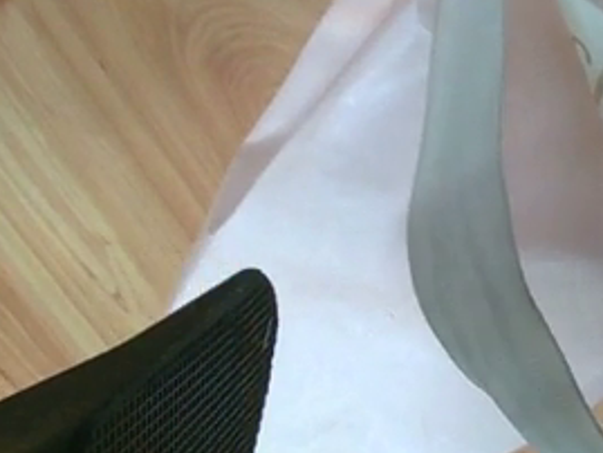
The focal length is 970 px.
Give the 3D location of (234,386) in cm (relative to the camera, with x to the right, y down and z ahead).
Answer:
(-0.8, 2.1, 13.2)

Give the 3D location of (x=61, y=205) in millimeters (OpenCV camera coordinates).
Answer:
(-70, -7, 316)

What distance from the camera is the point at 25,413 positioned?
9.9 cm

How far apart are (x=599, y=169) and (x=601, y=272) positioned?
0.73 inches

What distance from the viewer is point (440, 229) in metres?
0.13

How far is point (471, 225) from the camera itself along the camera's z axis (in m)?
0.13

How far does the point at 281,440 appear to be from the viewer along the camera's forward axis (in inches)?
8.89

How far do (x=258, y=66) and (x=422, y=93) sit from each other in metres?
0.10

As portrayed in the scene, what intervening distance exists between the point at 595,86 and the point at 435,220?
3.9cm

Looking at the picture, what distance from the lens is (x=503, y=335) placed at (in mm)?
134

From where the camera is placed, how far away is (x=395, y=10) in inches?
7.11

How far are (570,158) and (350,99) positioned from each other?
0.148 ft

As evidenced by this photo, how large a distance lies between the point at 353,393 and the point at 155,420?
0.11 metres

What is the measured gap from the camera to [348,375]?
8.26 inches

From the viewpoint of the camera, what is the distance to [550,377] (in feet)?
0.44

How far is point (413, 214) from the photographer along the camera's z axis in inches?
5.40

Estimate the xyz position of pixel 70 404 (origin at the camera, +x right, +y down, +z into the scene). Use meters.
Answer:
(-0.021, 0.017, 0.098)
